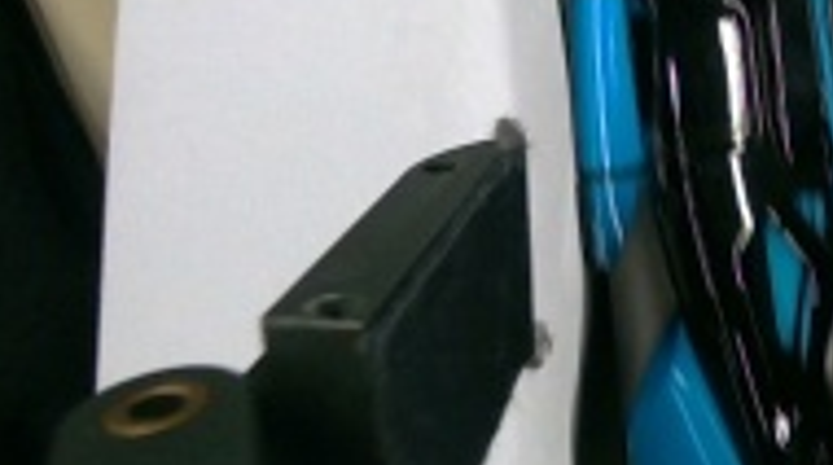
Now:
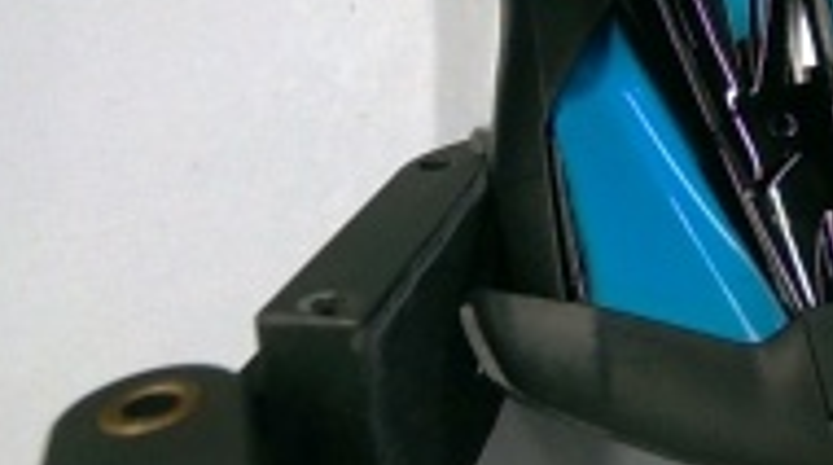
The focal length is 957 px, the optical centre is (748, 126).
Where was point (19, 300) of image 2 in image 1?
hidden
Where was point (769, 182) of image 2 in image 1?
out of view
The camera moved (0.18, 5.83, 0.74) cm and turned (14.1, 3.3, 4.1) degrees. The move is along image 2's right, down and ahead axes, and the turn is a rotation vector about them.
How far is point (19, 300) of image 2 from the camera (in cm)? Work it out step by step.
Same point in image 1: hidden, so can't triangulate
Depth ≈ 10.8 cm
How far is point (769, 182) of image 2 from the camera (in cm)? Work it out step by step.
Same point in image 1: out of view, so can't triangulate
Depth ≈ 8.1 cm
